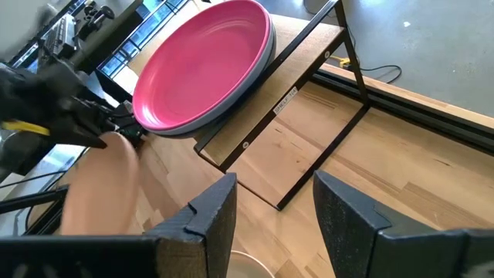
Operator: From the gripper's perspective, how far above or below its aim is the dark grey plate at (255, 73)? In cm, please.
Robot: 3.1 centimetres up
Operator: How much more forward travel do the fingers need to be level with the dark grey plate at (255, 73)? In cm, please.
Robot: 15.0 centimetres
